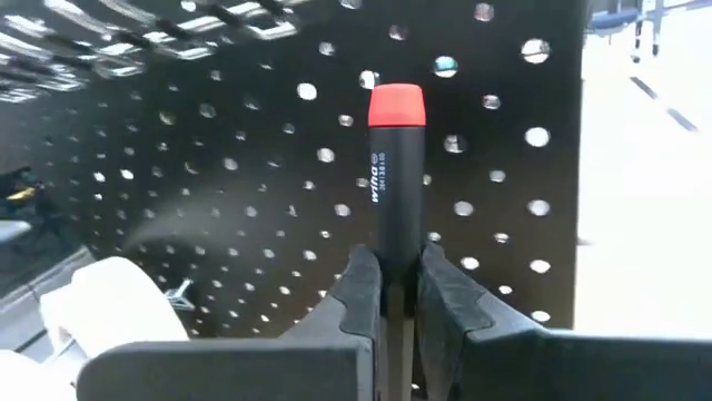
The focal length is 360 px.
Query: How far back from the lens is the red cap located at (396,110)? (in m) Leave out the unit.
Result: 0.094
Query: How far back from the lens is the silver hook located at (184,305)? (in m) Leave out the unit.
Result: 0.236
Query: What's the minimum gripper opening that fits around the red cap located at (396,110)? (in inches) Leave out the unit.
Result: 0.6
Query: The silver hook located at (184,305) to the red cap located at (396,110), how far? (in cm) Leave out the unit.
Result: 21.2
